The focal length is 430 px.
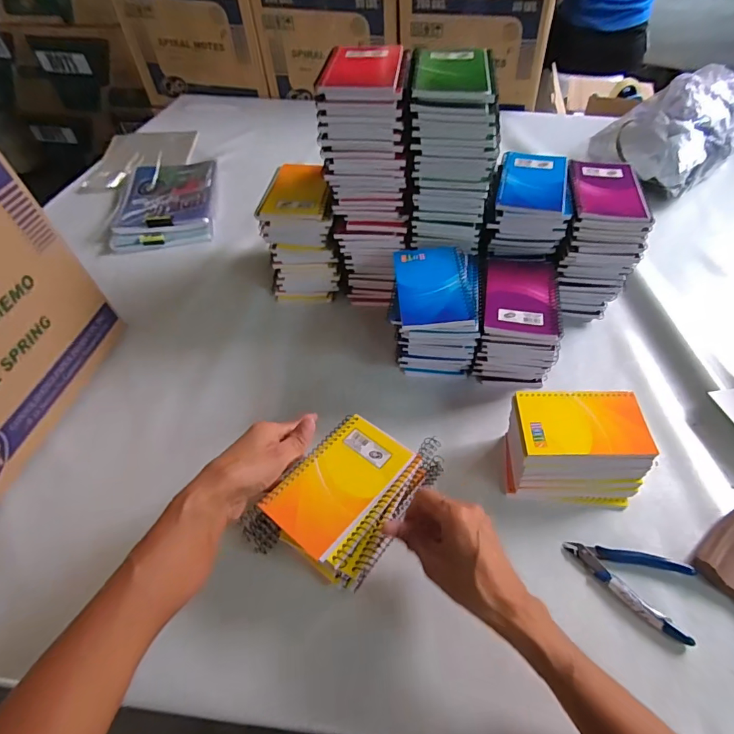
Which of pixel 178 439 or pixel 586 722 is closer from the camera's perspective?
pixel 586 722

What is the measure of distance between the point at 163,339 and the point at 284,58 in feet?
3.00

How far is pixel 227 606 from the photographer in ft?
1.33

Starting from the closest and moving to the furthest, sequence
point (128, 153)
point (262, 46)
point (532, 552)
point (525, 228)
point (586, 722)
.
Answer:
point (586, 722) → point (532, 552) → point (525, 228) → point (128, 153) → point (262, 46)

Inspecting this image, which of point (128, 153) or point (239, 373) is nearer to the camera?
point (239, 373)

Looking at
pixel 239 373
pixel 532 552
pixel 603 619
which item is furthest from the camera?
pixel 239 373

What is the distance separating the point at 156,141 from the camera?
1078mm

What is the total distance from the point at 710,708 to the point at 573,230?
0.50 meters

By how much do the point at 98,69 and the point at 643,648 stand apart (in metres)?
2.84

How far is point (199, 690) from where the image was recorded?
14.50 inches

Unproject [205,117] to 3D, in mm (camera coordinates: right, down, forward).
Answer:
(-379, -601, 1147)

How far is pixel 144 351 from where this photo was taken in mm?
632

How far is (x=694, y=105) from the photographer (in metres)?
0.78

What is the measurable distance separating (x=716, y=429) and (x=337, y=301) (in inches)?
20.96

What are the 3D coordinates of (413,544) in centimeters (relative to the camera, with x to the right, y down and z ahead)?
(4.1, 14.9, 35.1)

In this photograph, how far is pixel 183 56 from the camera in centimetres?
124.5

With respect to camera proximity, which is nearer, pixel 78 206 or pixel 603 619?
pixel 603 619

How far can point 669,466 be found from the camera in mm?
456

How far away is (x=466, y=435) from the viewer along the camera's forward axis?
517 mm

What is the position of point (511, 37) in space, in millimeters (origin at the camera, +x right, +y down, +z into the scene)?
(340, -752, 1009)

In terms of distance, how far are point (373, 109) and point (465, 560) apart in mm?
455

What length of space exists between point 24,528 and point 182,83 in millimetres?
1242

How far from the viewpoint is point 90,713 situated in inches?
10.55
